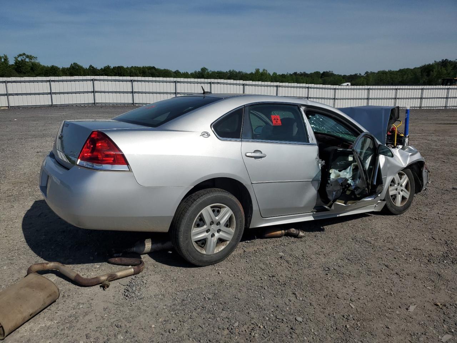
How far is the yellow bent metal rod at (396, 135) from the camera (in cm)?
555.5
